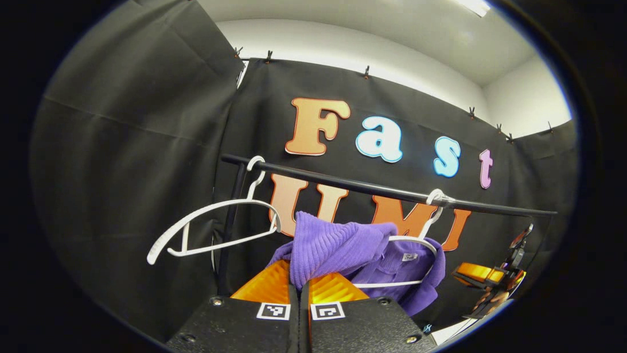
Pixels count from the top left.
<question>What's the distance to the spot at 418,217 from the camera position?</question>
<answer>About 70.3 cm.</answer>
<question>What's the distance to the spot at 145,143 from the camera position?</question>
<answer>About 35.7 cm.</answer>
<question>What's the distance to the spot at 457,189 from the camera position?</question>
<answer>About 71.0 cm.</answer>
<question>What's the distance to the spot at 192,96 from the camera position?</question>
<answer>About 51.4 cm.</answer>
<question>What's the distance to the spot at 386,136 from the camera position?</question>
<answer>About 74.9 cm.</answer>
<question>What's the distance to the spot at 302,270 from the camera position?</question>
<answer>About 10.1 cm.</answer>
